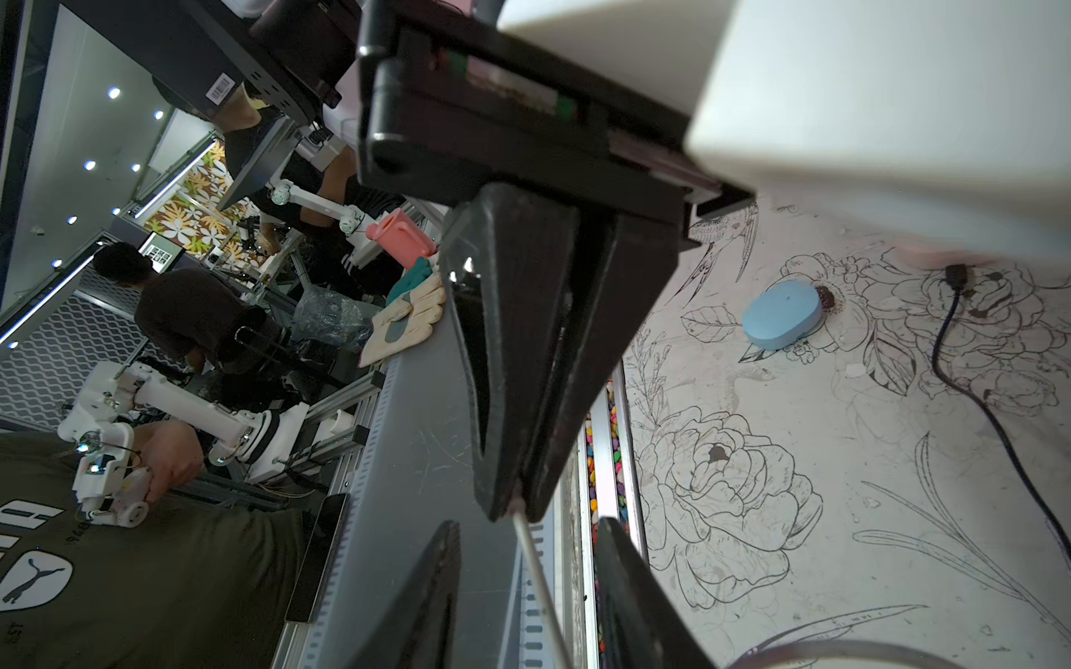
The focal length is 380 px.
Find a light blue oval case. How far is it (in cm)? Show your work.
Position in the image: (782, 313)
Edge pixels: (768, 289), (798, 339)
Size in the image = sqrt((798 - 768)^2 + (339 - 289)^2) = 58 px
Real size ≈ 4.6 cm
Distance = focal length * real size / size in the image = 380 * 4.6 / 58 = 30.1 cm
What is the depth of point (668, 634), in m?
0.062
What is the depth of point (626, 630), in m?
0.075
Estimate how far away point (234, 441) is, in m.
0.828
